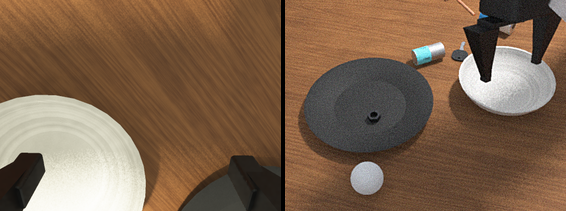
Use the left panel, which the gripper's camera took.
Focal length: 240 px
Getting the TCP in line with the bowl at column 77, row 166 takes 2.0 in left and 2.5 in down.
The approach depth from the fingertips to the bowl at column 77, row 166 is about 3.2 in.
